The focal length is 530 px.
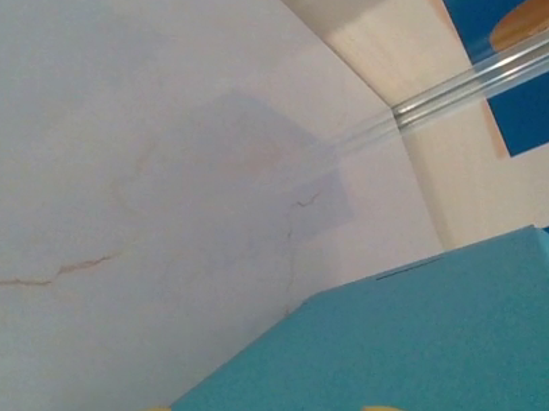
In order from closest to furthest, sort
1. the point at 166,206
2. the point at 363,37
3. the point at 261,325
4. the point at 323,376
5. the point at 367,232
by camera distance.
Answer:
the point at 323,376, the point at 166,206, the point at 261,325, the point at 367,232, the point at 363,37

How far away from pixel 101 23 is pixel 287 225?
156 millimetres

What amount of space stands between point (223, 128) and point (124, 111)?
8.3cm

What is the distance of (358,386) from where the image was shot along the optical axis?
0.142m

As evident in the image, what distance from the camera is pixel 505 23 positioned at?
703mm

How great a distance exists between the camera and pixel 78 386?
0.155m

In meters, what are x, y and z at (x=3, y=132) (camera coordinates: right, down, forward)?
(-0.088, -0.023, 0.169)

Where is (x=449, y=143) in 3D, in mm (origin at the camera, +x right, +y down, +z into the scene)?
(266, -93, 819)

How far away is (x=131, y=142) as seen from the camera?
0.227 meters

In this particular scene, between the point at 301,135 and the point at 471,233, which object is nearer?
the point at 301,135

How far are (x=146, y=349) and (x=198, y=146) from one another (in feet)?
0.396

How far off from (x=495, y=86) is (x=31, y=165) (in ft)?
2.485

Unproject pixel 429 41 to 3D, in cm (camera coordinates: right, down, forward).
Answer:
(19.8, -20.9, 69.5)

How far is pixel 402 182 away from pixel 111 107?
0.515 meters

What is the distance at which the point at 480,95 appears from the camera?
0.804m

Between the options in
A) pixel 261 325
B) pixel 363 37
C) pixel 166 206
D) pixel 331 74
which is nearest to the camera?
pixel 166 206

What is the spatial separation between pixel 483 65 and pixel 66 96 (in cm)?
71.0

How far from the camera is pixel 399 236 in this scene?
22.28 inches

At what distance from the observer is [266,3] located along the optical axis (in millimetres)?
473

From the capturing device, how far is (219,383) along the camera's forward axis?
19.5 cm

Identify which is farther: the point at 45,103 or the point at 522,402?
the point at 45,103

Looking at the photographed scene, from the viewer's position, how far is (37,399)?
142 mm

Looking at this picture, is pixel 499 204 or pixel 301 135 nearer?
pixel 301 135
